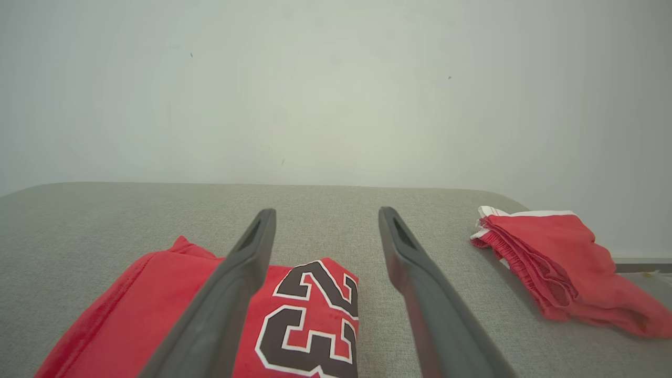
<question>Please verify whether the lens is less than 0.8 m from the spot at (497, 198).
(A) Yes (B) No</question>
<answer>(A) Yes</answer>
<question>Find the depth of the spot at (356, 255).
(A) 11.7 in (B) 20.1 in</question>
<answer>(A) 11.7 in</answer>
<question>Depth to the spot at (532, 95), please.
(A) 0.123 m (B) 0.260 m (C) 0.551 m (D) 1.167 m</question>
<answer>(C) 0.551 m</answer>
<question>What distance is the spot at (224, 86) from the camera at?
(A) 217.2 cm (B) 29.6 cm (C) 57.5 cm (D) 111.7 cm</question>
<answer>(C) 57.5 cm</answer>
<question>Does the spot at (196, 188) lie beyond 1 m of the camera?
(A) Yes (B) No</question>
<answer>(B) No</answer>
